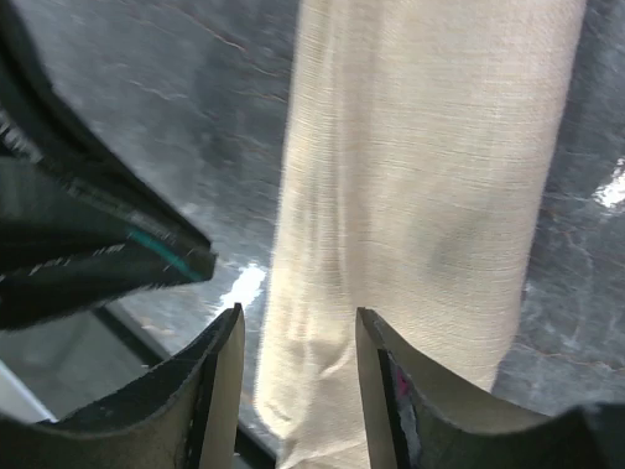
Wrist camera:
distance from camera to the point at [115, 206]? Report lengths in centimetres. Leave out the unit.
14.8

Is the point at [535, 338] less than 9 centimeters out from the lens? Write 1 for yes and 0 for no.
0

Looking at this photo, is the point at [230, 418] farther from the camera than the point at [458, 239]? Write 1 for yes and 0 for no.
0

Depth-wise, the point at [135, 331] or the point at [201, 368]: which comes first?
point at [201, 368]

